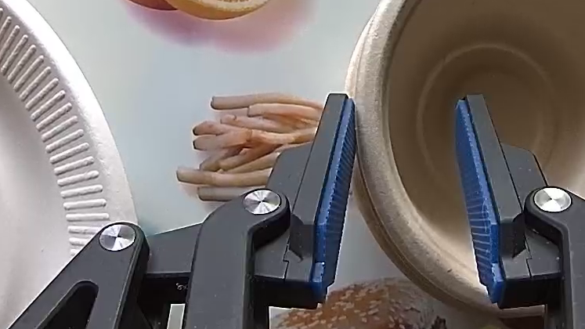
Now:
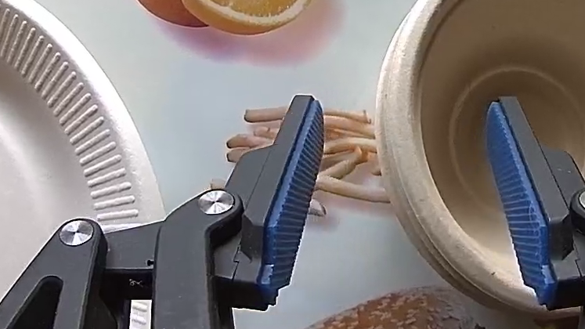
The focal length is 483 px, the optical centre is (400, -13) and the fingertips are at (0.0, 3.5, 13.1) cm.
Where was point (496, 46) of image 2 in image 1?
[473, 23]
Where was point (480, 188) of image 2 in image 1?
[449, 178]
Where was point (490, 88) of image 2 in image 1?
[464, 66]
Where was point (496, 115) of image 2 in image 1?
[462, 113]
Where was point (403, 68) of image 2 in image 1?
[373, 53]
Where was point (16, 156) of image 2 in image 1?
out of view
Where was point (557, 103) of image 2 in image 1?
[531, 84]
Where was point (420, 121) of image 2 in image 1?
[387, 108]
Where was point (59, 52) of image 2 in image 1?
[27, 34]
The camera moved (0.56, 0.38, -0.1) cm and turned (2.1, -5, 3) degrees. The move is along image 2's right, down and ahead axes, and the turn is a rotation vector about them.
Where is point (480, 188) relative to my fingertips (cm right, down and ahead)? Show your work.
Same point in image 1: (449, 178)
Lens distortion: too large to triangulate
Depth by eye ≈ 16.8 cm
Right of the camera ≈ 3.0 cm
Down from the camera ≈ 7.5 cm
From the fingertips = (right, down, depth) − fingertips = (3.0, 7.5, 16.8) − (0.0, 3.5, 13.1) = (3.0, 4.0, 3.7) cm
Would closing now pinch that exact spot? no
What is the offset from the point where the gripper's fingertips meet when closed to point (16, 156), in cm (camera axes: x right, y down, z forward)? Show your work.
Same point in image 1: out of view, so can't triangulate
Depth by eye ≈ 11.2 cm
Right of the camera ≈ -12.4 cm
Down from the camera ≈ 5.5 cm
From the fingertips = (right, down, depth) − fingertips = (-12.4, 5.5, 11.2) − (0.0, 3.5, 13.1) = (-12.4, 2.0, -1.9) cm
Would closing now pinch that exact spot? no
